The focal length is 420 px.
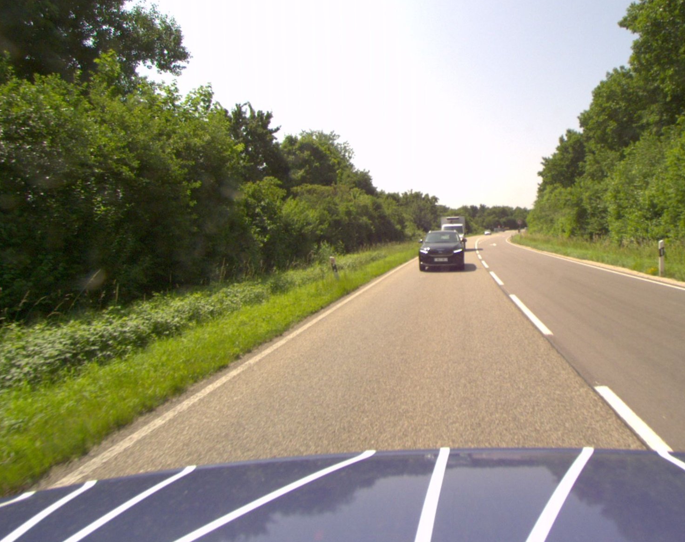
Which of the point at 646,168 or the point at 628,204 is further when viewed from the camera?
the point at 646,168

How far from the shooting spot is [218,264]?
16.1 metres

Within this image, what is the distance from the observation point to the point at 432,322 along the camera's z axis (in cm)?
787

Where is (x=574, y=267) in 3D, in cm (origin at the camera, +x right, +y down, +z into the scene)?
(944, -6, 1567)

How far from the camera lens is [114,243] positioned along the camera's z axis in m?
10.5

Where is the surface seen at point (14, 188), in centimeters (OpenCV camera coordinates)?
(-615, -169, 1001)

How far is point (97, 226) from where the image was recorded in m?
10.5

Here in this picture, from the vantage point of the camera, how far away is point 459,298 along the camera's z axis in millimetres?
10389

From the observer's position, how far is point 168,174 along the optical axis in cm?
1322

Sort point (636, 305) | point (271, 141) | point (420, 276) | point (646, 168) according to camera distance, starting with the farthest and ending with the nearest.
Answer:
point (271, 141) → point (646, 168) → point (420, 276) → point (636, 305)

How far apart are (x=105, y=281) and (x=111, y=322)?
111 inches

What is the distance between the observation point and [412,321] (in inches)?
320

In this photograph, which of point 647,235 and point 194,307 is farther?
point 647,235

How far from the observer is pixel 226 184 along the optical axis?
1570 centimetres

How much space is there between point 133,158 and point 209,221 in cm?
381

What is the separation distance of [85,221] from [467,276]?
1109 centimetres

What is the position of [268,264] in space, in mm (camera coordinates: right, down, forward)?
(-2852, -357, 19414)

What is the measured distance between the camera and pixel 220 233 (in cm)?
1579

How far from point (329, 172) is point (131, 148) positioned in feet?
132

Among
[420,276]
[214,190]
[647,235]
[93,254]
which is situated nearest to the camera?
[93,254]

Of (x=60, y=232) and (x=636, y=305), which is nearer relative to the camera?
(x=636, y=305)

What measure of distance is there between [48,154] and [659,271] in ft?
50.5

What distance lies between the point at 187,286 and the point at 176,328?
307 inches
